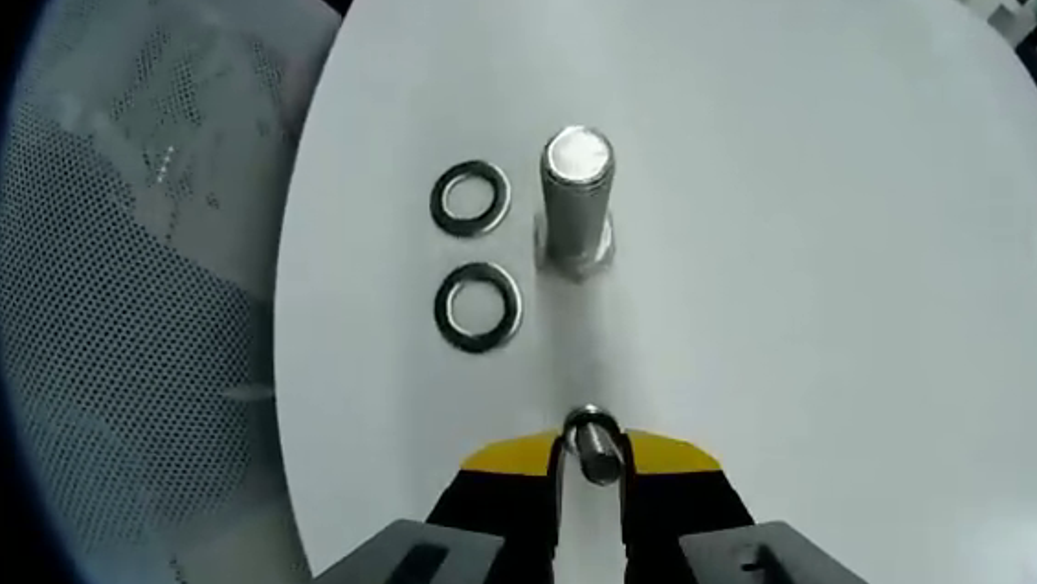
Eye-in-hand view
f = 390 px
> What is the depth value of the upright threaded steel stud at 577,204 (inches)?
Roughly 4.0 in.
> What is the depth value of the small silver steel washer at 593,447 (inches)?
Roughly 4.6 in.
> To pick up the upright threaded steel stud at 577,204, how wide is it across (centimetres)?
Around 1.7 cm, I'd say.
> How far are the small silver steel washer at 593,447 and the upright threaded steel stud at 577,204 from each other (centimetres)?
They're about 7.6 cm apart.
